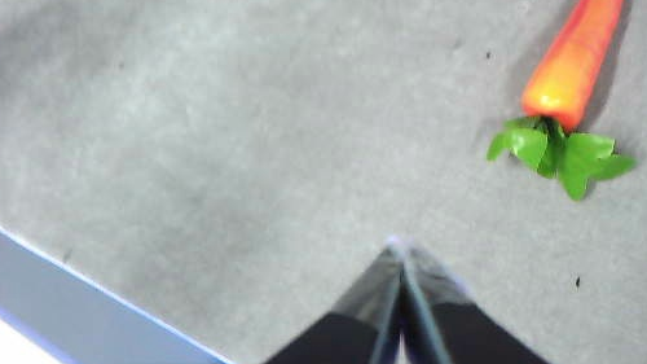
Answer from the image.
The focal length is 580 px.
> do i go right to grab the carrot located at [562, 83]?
yes
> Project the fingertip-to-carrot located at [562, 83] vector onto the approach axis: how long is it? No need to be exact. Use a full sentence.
Ignoring sideways offset, the carrot located at [562, 83] is ahead of the fingertips along the tool axis by 223 millimeters.
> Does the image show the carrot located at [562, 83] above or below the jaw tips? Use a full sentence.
In the image, the carrot located at [562, 83] is above the jaw tips.
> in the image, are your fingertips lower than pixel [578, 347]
No.
